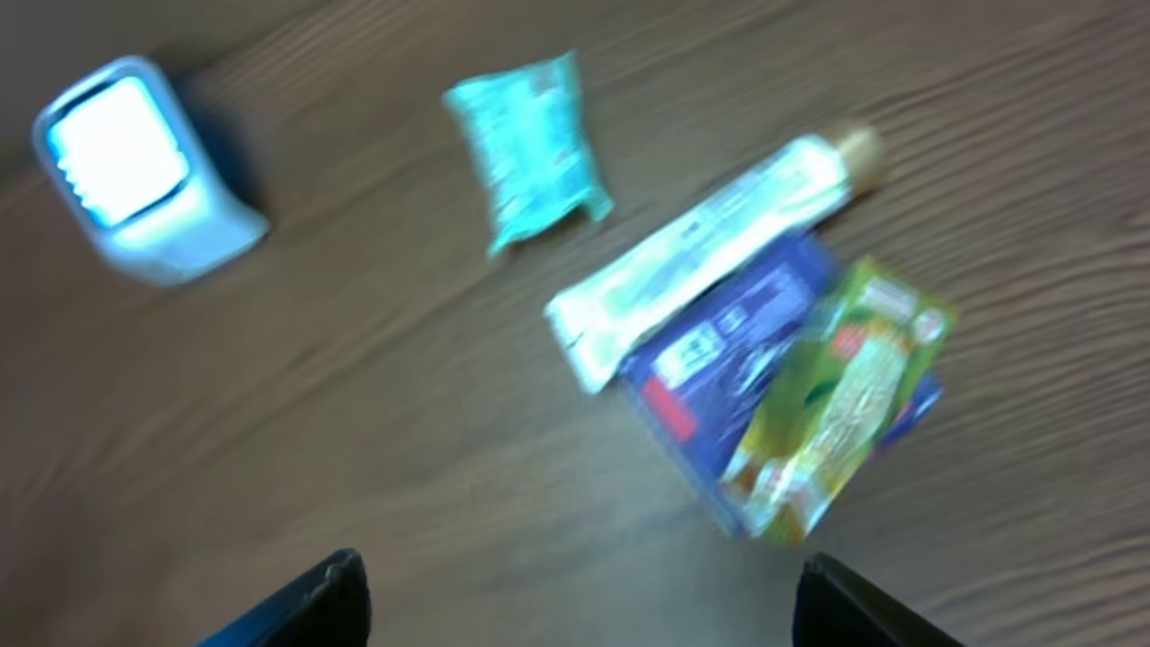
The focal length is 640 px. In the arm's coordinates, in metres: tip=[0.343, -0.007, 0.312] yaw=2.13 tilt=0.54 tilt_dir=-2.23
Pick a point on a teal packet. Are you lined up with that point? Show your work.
Teal packet: pixel (515, 107)
Going straight down, the gripper lands at: (679, 452)
Offset right in the image ≈ -0.108 m
Offset up in the image ≈ 0.223 m
Image right, in the arm's axes = (cos(yaw), sin(yaw)) = (cos(2.13), sin(2.13)) = (-0.531, 0.848)
Image up, in the arm's axes = (-sin(yaw), cos(yaw)) = (-0.848, -0.531)
Move = offset right × image right + offset up × image up = -0.108 × (-0.531, 0.848) + 0.223 × (-0.848, -0.531) = (-0.132, -0.210) m
New position = tip + move = (0.343, -0.007) + (-0.132, -0.210) = (0.211, -0.217) m
Length of the move = √((-0.132)² + (-0.210)²) = 0.248 m
Lined up (within 0.02 m)? 0.248 ≥ 0.02, so no
